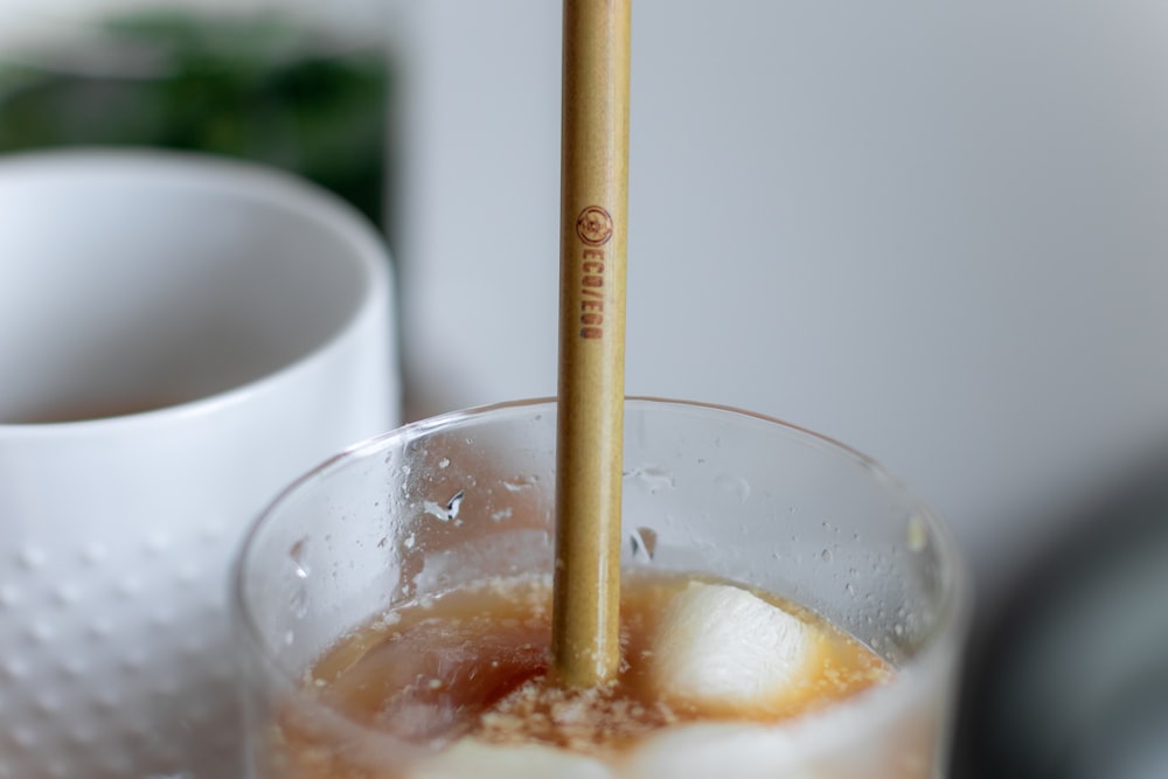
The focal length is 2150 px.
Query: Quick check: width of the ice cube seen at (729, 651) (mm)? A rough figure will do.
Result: 20 millimeters
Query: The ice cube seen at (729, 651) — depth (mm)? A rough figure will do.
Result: 256 millimeters
